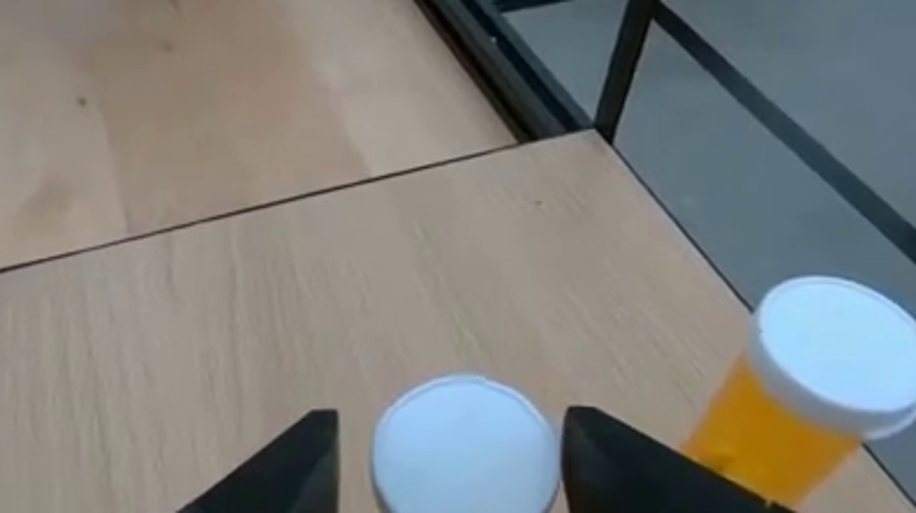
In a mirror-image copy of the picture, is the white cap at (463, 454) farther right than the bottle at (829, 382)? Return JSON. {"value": "yes"}
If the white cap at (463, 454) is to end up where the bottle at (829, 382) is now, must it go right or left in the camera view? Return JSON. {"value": "right"}
